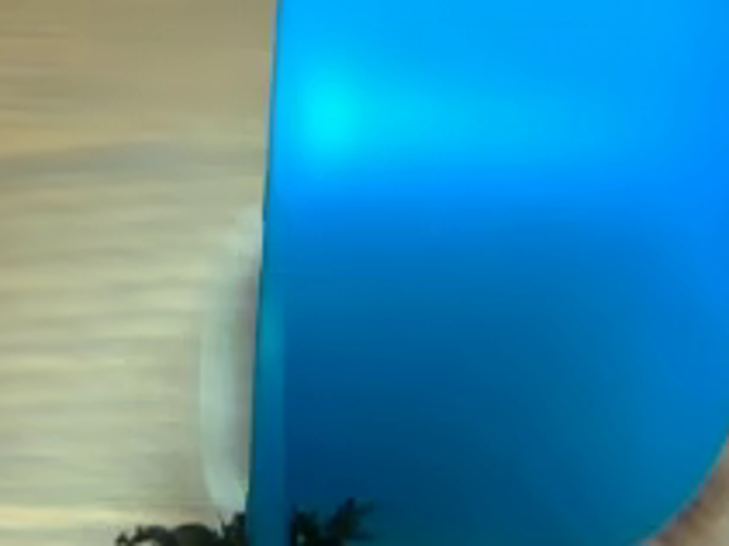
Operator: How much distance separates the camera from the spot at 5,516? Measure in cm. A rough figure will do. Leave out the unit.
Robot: 35
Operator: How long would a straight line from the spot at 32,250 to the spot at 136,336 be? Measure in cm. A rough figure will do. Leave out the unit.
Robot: 4
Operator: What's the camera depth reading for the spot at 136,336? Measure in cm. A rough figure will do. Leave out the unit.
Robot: 36
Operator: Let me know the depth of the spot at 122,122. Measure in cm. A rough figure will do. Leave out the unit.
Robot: 37
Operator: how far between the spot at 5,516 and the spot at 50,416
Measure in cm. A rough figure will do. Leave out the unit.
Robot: 3
